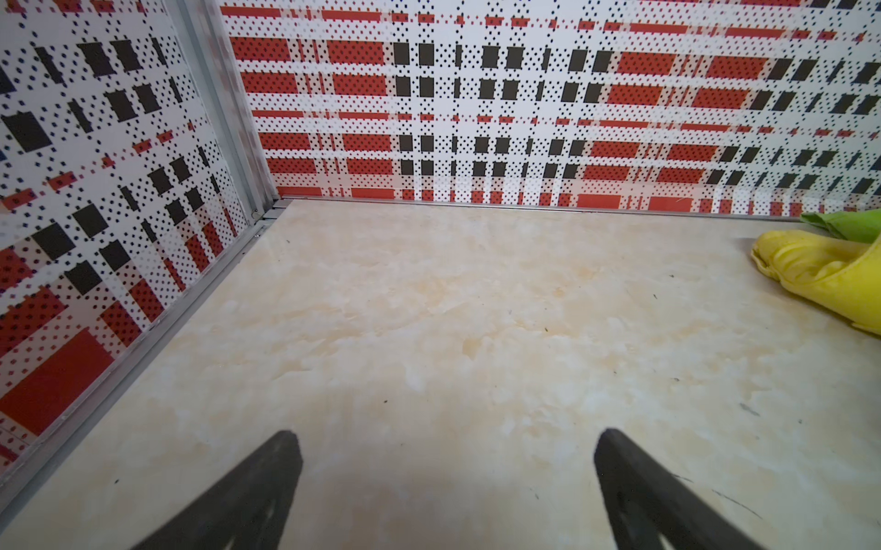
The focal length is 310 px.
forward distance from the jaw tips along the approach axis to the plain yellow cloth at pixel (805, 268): 20.7 centimetres
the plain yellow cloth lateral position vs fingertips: right 35.7 centimetres
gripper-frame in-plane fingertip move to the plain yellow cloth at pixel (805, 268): right 35.7 centimetres, down 4.5 centimetres
